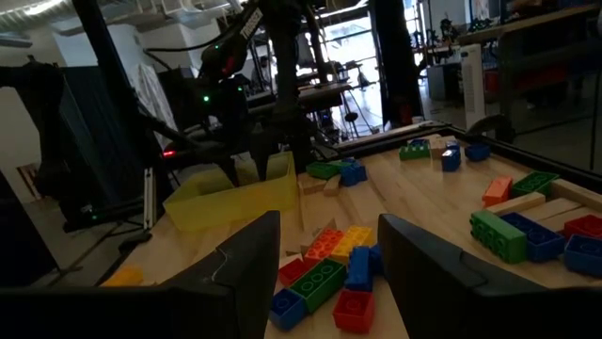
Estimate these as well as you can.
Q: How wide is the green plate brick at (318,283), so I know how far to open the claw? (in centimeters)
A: 4 centimeters.
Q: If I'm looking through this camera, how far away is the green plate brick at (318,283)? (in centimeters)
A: 33 centimeters.
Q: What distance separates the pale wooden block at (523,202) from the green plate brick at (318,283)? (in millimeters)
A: 272 millimeters.
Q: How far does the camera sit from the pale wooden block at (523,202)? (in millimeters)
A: 376 millimeters.
